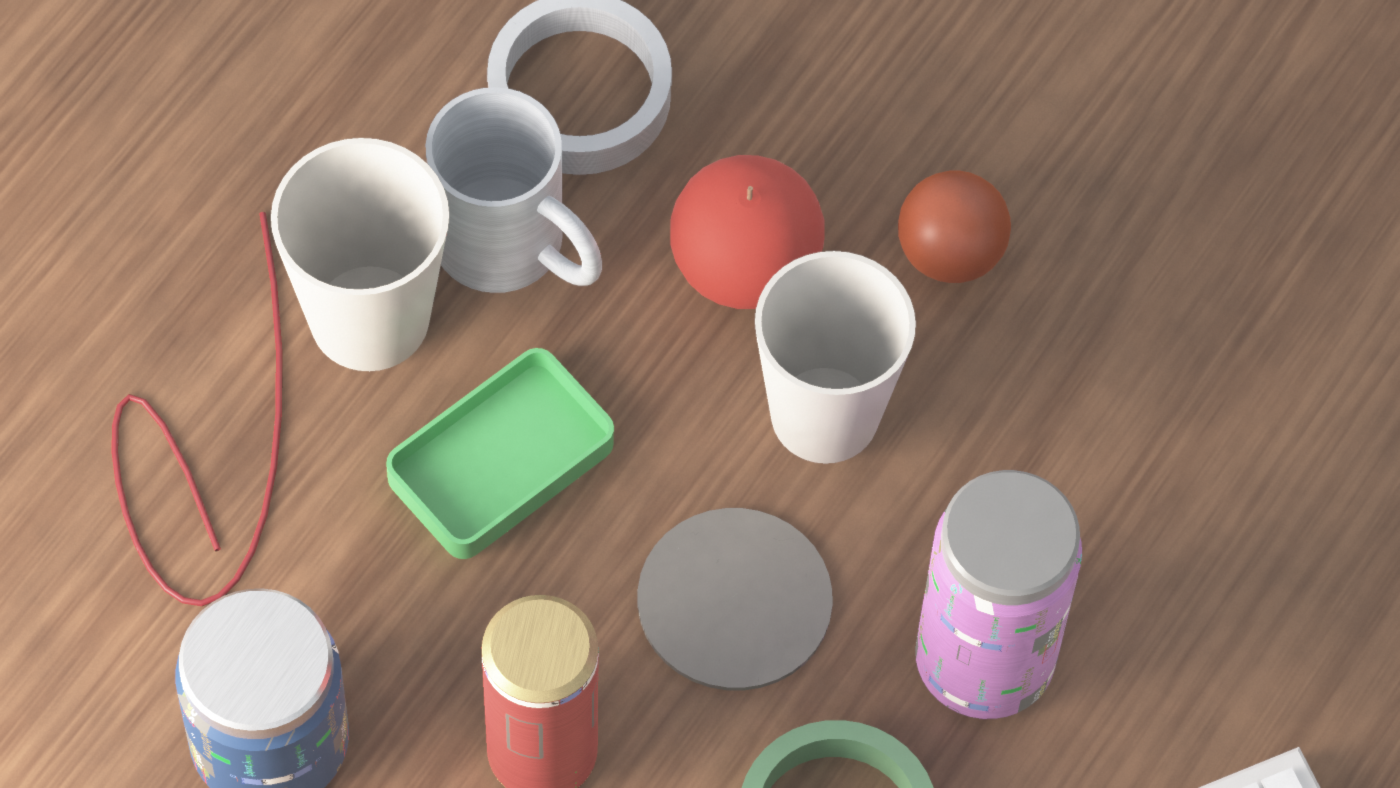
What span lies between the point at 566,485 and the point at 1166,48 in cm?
40.0

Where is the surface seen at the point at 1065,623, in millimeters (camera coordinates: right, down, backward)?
(172, 108, -2117)

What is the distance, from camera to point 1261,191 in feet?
7.558

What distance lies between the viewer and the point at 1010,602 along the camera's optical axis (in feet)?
6.711

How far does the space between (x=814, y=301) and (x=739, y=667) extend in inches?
7.19

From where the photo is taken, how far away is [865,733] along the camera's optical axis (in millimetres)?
2144

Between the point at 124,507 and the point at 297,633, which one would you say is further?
the point at 124,507

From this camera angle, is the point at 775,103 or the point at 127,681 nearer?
the point at 127,681

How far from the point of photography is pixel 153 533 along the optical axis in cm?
220.6

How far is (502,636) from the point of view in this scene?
2.042 meters

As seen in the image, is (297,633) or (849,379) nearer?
(297,633)

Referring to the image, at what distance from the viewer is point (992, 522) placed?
2.052 metres

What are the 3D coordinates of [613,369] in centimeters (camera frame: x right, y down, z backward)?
(-4.3, -1.2, -225.1)

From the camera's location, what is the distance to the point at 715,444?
223.4 cm

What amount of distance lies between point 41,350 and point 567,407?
26.5cm

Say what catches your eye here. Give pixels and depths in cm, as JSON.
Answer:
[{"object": "cup", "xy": [363, 242], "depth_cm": 225.0}]

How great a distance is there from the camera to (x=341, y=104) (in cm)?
231.3

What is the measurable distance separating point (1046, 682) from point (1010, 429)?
14.5cm
